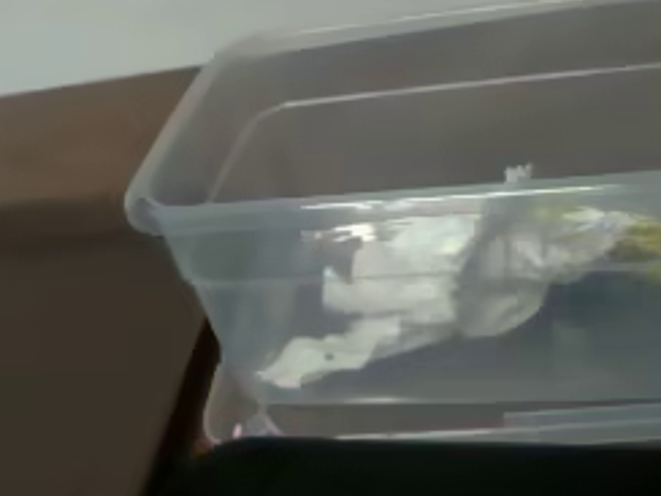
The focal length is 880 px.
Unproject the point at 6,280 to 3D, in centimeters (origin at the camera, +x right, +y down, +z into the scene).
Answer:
(-16.4, 1.5, 46.1)

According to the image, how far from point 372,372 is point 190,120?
11.4cm

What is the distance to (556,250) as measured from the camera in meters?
0.273

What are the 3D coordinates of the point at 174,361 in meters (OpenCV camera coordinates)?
(-0.065, 0.047, 0.379)

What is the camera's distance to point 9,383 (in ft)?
1.290

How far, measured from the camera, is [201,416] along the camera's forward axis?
347mm

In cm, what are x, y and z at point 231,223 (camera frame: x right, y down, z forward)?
(-3.1, -0.8, 28.0)

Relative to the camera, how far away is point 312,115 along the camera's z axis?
37.9cm

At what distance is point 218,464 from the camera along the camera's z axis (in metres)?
0.278

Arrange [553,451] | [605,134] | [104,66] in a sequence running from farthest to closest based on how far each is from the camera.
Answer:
[104,66] → [605,134] → [553,451]

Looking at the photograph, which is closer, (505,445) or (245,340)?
(505,445)

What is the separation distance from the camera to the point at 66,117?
61.7 cm

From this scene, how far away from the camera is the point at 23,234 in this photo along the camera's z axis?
0.491m

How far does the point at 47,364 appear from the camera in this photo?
397 mm

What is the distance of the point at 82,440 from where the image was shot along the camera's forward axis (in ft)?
1.159

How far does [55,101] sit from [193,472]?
44.3 cm

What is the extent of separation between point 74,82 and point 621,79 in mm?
444

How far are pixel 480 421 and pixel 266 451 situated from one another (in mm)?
79

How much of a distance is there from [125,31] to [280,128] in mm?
302

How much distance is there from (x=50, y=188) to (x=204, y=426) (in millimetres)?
253

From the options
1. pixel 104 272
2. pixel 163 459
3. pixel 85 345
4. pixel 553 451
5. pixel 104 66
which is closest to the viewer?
pixel 553 451

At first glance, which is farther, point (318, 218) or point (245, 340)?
point (245, 340)

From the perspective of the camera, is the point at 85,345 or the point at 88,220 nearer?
the point at 85,345
